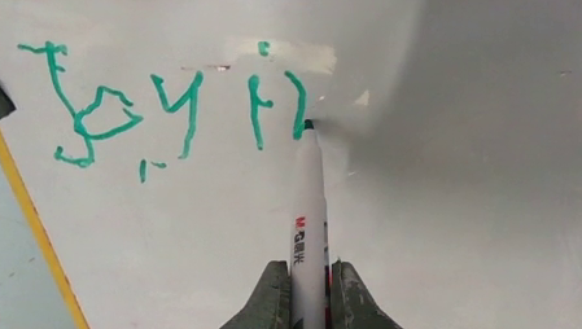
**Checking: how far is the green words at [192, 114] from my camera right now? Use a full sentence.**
The distance between the lens and the green words at [192, 114] is 0.190 metres.

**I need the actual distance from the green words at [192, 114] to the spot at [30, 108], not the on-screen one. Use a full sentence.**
Taking depth into account, the green words at [192, 114] and the spot at [30, 108] are 0.061 metres apart.

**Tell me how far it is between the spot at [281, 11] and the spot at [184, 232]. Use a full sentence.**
The straight-line distance between the spot at [281, 11] and the spot at [184, 232] is 0.097 metres.

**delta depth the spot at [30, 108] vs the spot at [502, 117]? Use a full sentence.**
The spot at [30, 108] is more remote from the camera than the spot at [502, 117] by 0.035 metres.

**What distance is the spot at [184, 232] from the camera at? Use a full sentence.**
Relative to the camera, the spot at [184, 232] sits at a depth of 0.219 metres.

